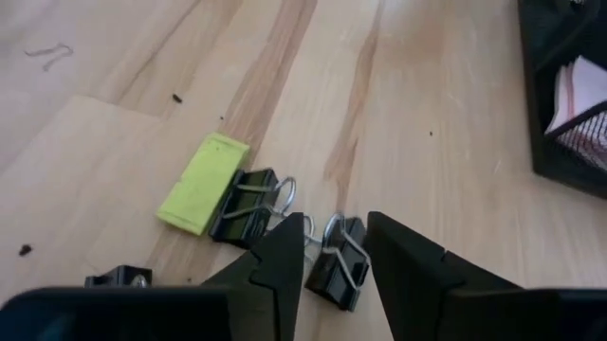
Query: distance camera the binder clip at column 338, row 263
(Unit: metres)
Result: 0.128 metres
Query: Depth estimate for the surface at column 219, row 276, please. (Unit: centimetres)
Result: 6.3 centimetres
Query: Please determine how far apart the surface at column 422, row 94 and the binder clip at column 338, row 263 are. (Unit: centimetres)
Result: 12.4 centimetres
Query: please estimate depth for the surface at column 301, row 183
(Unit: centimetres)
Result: 14.9 centimetres
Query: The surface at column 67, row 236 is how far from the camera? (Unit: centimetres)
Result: 11.9 centimetres
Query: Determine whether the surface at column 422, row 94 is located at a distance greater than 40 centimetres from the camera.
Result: No
